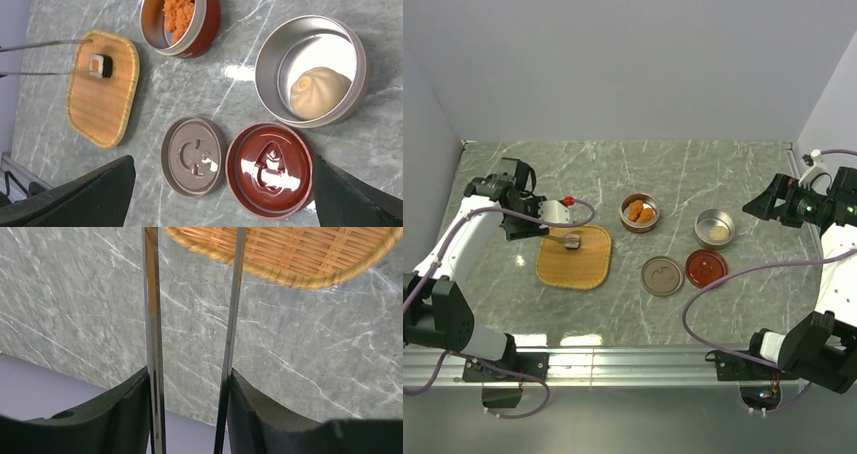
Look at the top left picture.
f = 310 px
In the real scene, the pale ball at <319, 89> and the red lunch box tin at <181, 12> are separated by 228 millimetres, point to point.
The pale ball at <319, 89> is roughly 58 millimetres across.
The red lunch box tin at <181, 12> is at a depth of 422 millimetres.
